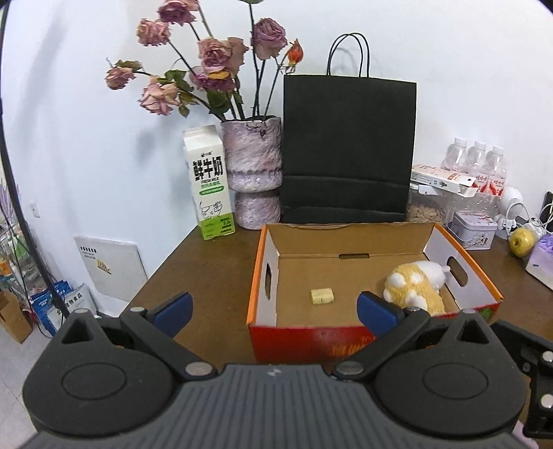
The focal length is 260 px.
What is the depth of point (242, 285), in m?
0.413
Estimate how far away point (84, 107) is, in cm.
62.2
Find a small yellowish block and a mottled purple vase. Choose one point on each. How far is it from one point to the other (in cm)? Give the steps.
Small yellowish block: pixel (319, 295), depth ≈ 36.5 cm
Mottled purple vase: pixel (252, 144), depth ≈ 47.4 cm
Gap in the image plane ≈ 28.1 cm
Depth gap = 47.4 - 36.5 = 10.9 cm
Distance = √(gap in the image plane² + depth gap²) = √(28.1² + 10.9²) = 30.1 cm
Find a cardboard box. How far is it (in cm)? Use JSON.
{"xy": [350, 259], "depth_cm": 45.8}
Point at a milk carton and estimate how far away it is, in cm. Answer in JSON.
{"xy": [204, 152], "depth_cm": 46.7}
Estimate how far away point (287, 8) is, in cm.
42.1
